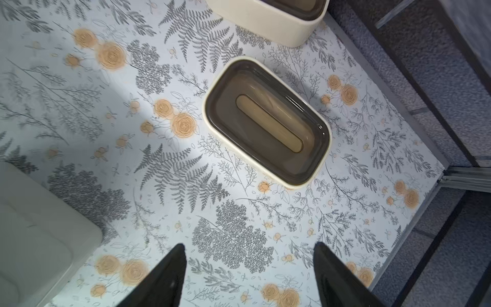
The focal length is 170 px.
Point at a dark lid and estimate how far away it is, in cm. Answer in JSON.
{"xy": [254, 111], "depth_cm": 25.5}
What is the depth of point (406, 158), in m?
0.39
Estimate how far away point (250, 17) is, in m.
0.29
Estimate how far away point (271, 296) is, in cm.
32.7
